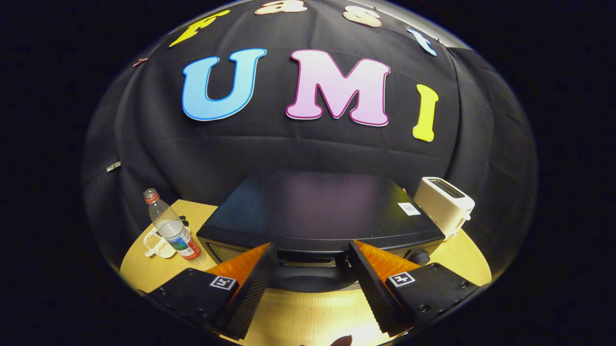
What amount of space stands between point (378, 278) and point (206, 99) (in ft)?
2.175

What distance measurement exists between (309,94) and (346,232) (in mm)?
481

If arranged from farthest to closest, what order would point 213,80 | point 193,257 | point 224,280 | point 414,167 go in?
point 414,167 > point 213,80 > point 193,257 > point 224,280

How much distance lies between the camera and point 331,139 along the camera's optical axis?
1.722 ft

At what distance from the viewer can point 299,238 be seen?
0.156 metres

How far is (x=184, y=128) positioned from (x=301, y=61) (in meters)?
0.514

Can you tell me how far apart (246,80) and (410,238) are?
2.058 feet

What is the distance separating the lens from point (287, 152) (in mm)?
530

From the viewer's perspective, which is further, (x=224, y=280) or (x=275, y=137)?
(x=275, y=137)

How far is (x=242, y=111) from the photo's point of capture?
1.464 ft

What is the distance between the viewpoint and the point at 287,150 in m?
0.526

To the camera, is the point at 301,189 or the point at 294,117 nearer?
the point at 301,189

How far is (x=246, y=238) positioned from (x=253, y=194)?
0.102m

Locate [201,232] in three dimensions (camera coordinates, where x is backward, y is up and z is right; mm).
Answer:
(-142, -72, -130)

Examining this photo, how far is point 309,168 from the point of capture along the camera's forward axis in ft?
1.857

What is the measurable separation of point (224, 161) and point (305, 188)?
407 millimetres

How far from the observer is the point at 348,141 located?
1.755ft

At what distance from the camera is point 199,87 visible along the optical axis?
1.195ft

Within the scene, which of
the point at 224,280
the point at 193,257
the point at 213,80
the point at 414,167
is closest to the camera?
the point at 224,280

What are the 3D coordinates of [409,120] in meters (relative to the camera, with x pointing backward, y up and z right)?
(-0.523, 0.279, 0.404)

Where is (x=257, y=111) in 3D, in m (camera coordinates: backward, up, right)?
(-0.454, 0.258, -0.181)

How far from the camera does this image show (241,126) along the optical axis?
0.468 m

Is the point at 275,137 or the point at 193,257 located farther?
the point at 275,137
